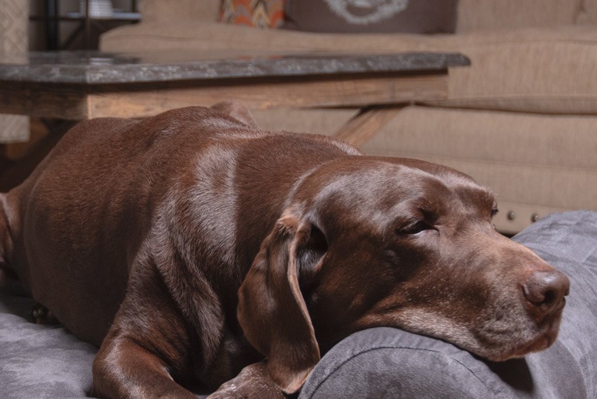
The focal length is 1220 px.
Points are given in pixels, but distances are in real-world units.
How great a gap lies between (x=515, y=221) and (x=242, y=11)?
4.99 ft

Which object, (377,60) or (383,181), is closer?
(383,181)

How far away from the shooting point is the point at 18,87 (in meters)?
2.53

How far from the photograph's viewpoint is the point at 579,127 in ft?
11.1

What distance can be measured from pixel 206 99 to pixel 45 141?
0.51 meters

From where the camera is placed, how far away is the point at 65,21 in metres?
6.32

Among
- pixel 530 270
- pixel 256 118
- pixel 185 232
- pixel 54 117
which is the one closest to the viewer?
pixel 530 270

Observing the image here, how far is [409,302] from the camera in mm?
1219

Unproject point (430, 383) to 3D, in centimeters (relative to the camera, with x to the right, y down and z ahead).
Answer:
(12, 17, 114)

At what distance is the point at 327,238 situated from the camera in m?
1.23

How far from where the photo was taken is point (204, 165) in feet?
4.66

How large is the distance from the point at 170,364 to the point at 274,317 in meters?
0.23

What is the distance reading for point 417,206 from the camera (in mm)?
1198

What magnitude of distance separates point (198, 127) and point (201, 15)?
10.9 feet

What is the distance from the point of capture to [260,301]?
3.97ft

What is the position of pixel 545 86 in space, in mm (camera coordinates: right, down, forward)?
(673, -306, 3400)

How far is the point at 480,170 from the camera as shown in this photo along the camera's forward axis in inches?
141

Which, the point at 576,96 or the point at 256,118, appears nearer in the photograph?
the point at 576,96

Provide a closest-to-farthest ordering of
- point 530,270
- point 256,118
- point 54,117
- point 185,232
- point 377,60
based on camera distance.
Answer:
point 530,270 → point 185,232 → point 54,117 → point 377,60 → point 256,118

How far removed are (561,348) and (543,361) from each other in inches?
2.2

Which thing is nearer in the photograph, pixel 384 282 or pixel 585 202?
pixel 384 282

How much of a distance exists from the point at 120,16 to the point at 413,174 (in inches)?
180

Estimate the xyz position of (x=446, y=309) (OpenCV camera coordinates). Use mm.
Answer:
(144, 107, 1192)
